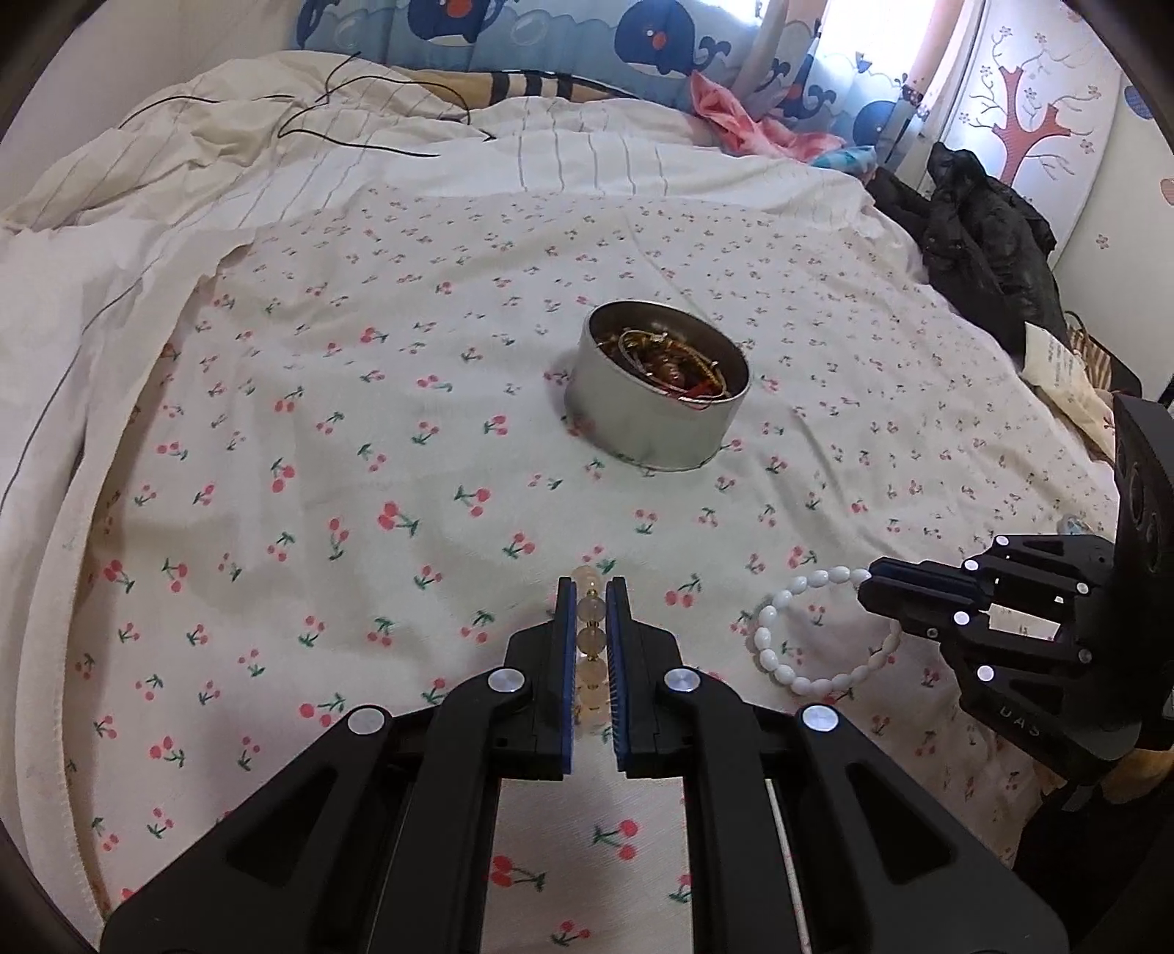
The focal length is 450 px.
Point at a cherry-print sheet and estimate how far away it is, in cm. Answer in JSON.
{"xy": [352, 481], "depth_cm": 18.1}
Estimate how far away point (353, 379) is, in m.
0.202
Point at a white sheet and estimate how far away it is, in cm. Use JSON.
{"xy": [258, 187], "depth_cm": 38.0}
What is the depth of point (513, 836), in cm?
10.9
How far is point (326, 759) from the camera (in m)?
0.054
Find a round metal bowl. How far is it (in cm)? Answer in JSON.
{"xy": [654, 428], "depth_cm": 21.7}
